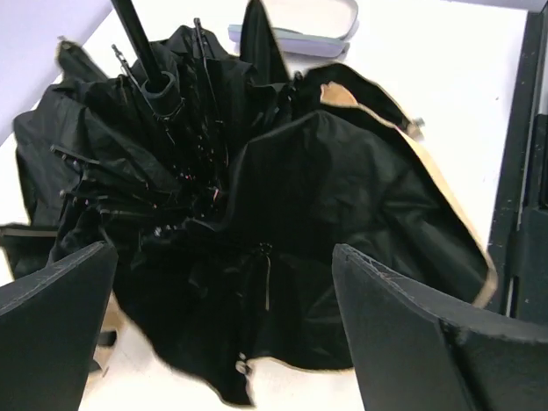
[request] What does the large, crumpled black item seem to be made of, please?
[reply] Thin black fabric, with tan edging
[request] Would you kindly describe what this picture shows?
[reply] A rumpled, partly open black umbrella lies on a white surface between two dark gripper fingers, with a greyish-lavender item behind it.
[request] Camera-to-canopy at (320, 194) range?
[reply] The camera is 241 millimeters from the canopy at (320, 194).
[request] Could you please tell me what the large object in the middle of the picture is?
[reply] It is a black umbrella, partly open with its fabric bunched up.
[request] Let me know the depth of pixel (46, 29).
[reply] Somewhere near 589 millimeters.
[request] I'm wondering how far pixel (72, 371) is from the canopy at (320, 194).
[reply] Looks like 171 millimeters.
[request] How far off is pixel (94, 150) from whoever took this picture?
[reply] About 264 millimeters from the camera.
